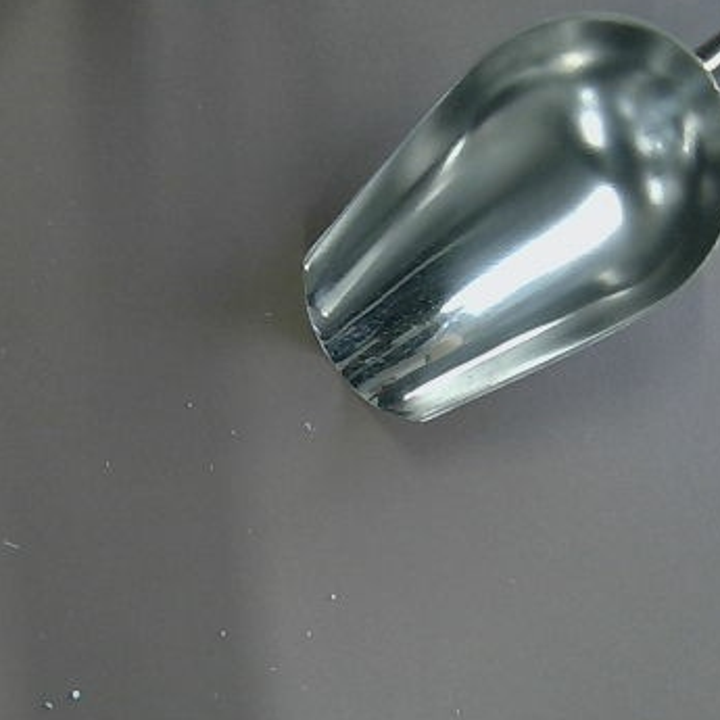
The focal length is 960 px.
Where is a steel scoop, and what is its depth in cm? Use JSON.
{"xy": [531, 213], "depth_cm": 31.3}
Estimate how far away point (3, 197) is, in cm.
35.2
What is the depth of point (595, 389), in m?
0.345
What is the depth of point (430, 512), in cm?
34.9
